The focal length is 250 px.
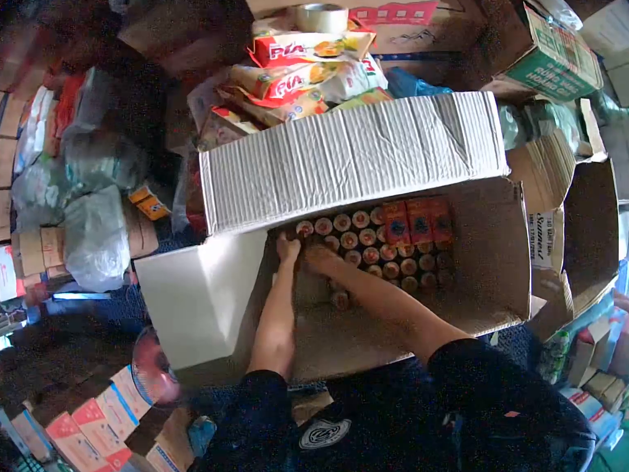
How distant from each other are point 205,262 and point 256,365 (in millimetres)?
175

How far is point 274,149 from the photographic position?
0.333 metres

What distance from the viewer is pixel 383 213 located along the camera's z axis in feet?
2.115

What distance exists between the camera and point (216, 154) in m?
0.348

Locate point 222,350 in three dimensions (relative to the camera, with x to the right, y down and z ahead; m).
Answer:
(-0.154, 0.188, 0.366)

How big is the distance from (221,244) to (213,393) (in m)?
0.250

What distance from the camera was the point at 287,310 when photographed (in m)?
0.445

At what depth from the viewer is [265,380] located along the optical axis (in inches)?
12.92

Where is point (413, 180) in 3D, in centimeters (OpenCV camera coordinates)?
(13.3, -7.5, 31.5)

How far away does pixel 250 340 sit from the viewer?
382 mm

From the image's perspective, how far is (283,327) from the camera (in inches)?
15.84

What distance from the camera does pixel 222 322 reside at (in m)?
0.376

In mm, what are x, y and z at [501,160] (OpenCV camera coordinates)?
(285, -118, 295)

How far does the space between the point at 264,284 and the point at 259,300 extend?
0.158 ft

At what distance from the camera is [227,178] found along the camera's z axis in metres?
0.348
